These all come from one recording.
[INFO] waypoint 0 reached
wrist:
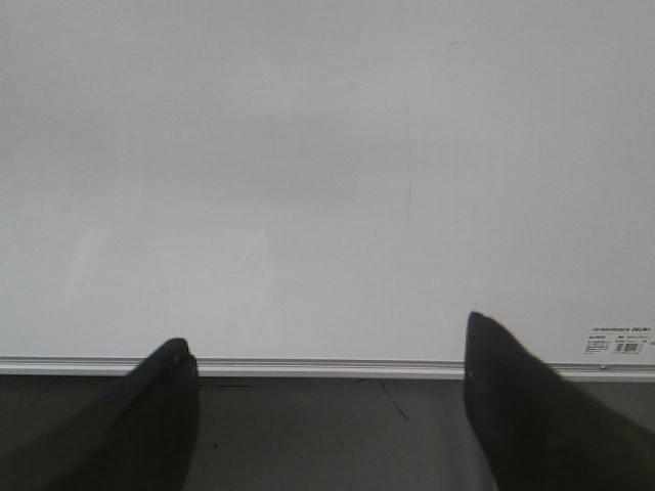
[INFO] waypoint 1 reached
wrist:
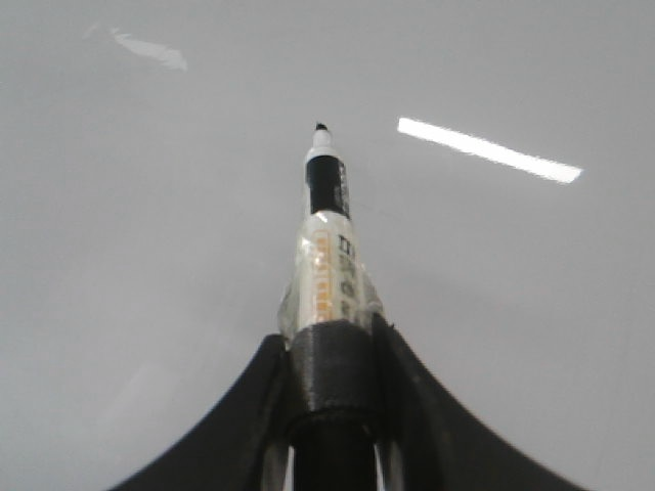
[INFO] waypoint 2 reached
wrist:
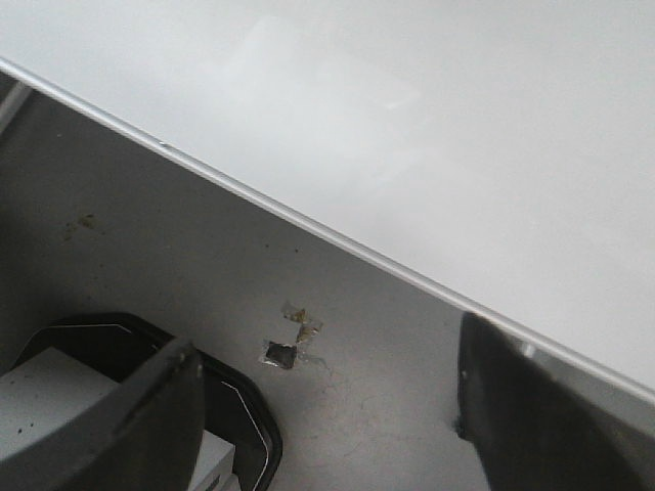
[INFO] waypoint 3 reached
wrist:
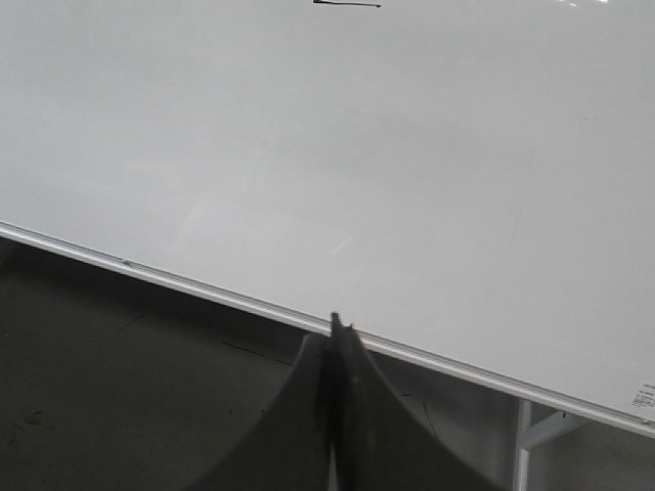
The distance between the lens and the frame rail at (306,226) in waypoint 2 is 0.476 m.
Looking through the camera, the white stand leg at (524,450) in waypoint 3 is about 1.032 m away.
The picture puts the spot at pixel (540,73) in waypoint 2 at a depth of 0.298 m.
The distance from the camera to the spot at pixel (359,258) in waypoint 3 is 0.461 m.
